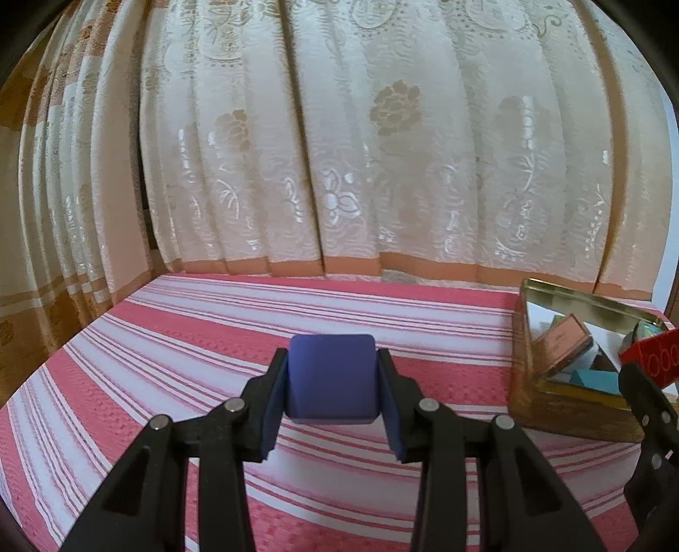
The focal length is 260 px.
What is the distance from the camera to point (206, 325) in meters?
0.32

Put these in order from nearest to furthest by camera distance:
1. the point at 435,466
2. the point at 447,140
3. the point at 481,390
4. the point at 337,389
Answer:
the point at 435,466 < the point at 337,389 < the point at 481,390 < the point at 447,140

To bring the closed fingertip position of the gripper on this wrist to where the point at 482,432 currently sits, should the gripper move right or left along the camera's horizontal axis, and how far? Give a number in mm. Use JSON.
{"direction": "right", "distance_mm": 48}

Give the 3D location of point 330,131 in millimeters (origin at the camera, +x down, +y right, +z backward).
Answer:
(-208, -2, -296)

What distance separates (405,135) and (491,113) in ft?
0.45

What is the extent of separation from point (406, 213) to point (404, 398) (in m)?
0.33

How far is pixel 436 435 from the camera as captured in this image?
0.06 meters

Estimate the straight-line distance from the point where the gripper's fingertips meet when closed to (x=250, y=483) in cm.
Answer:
11.1

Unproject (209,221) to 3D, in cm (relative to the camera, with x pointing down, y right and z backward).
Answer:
(-12.6, -22.5, -43.0)

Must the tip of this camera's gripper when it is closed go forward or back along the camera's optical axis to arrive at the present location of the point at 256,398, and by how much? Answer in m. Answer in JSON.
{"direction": "back", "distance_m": 0.051}

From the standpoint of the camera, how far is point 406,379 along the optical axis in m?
0.09

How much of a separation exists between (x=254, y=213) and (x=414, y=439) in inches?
16.27

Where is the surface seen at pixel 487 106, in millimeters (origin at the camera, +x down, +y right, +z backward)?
(-257, 218, -246)

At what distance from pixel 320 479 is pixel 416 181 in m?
0.36

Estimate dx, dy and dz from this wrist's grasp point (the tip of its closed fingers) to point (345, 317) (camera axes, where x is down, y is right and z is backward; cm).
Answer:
(0.0, 1.7, -19.0)

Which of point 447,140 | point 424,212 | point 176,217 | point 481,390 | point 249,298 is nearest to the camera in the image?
point 481,390

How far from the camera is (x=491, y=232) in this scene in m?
0.33

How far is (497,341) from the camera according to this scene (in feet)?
0.81

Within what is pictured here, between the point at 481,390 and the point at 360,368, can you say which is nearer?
the point at 360,368

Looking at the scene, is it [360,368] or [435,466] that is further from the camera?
[360,368]

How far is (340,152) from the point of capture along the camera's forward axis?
1.015 feet

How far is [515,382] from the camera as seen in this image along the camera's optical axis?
0.17 m

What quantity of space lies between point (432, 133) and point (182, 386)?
0.42 metres

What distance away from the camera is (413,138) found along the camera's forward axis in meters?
0.30

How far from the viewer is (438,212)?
1.091 feet

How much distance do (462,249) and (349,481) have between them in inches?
13.13

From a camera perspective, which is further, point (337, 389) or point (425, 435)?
point (337, 389)
